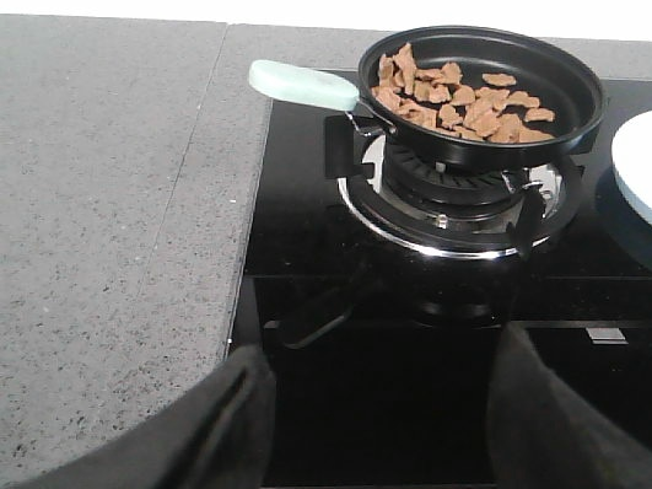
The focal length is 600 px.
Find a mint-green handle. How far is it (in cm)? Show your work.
Position in the image: (287, 82)
Opposite edges: (249, 75), (359, 97)
Apparent span = √((359 − 249)² + (97 − 75)²) = 112 px
Physical span ≈ 6.3 cm
Distance from the camera = focal length × physical span ÷ apparent span = 600 × 6.3 ÷ 112 = 33.8 cm
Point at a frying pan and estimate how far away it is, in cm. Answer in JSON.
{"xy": [569, 89], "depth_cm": 42.9}
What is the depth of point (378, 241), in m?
0.408
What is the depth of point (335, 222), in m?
0.421
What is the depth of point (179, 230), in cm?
41.1
